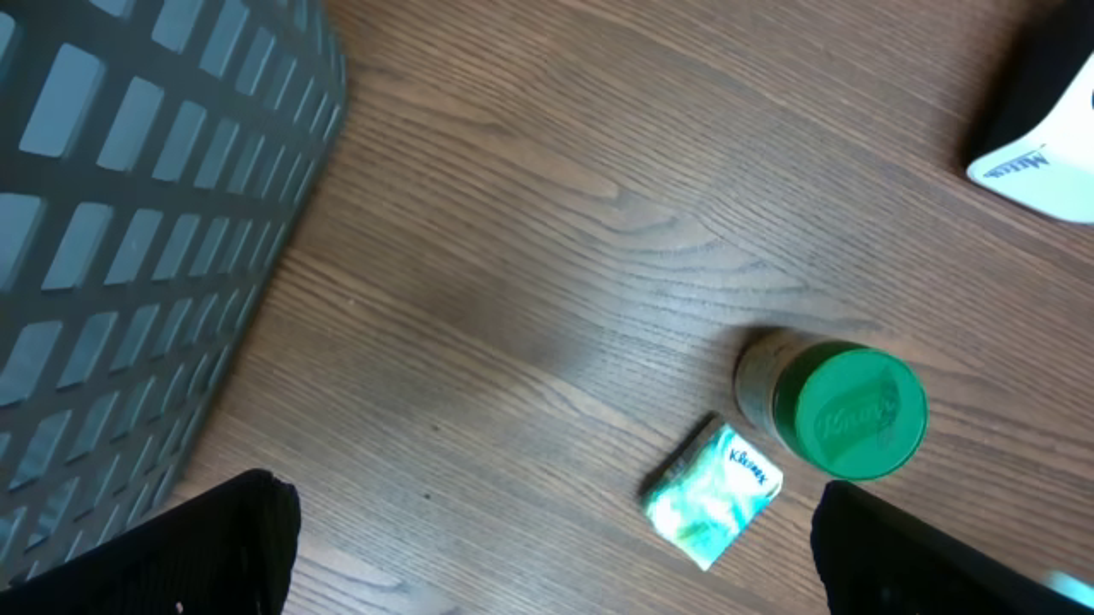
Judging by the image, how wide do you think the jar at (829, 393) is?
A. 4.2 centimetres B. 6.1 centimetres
B
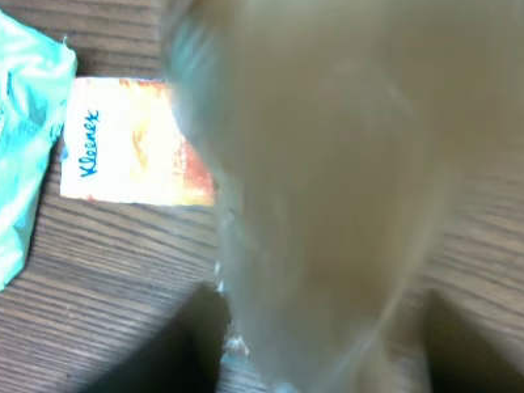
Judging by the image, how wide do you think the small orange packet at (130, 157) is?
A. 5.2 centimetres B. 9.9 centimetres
A
